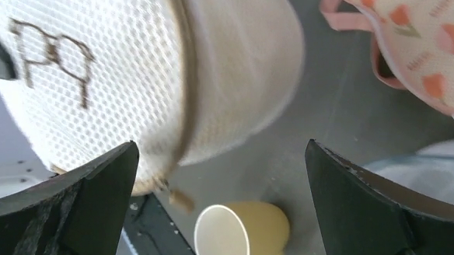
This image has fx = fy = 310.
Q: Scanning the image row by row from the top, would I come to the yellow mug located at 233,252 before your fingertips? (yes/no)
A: No.
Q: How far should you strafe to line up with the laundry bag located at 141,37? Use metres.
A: Should be 0.033 metres left.
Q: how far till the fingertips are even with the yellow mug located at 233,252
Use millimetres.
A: Approximately 20 millimetres.
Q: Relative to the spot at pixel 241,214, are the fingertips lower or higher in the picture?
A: In the picture, the fingertips appear higher than the spot at pixel 241,214.
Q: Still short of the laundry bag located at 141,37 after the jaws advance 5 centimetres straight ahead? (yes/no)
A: no
